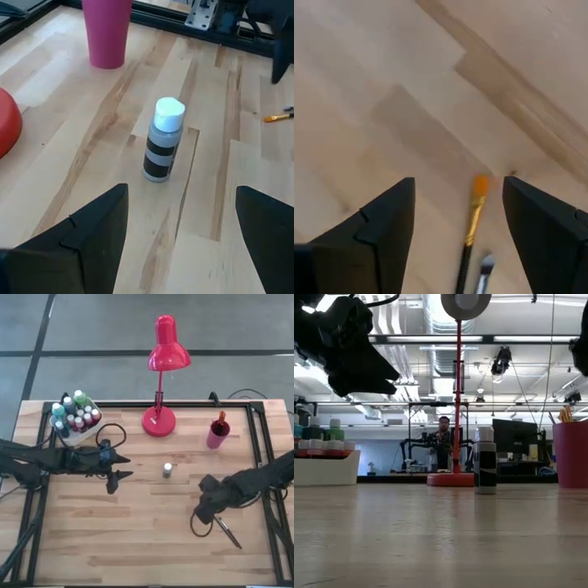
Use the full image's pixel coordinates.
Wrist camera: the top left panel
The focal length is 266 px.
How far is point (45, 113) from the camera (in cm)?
35.1
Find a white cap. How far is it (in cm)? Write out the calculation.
Position in the image: (169, 114)
Edges: (166, 131), (172, 97)
Apparent size = √((172 − 166)² + (131 − 97)²) = 35 px
Physical size ≈ 3.2 cm
Distance from the camera = focal length × physical size / apparent size = 266 × 3.2 / 35 = 24.3 cm
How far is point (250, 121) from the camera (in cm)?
40.0
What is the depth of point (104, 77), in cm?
42.1
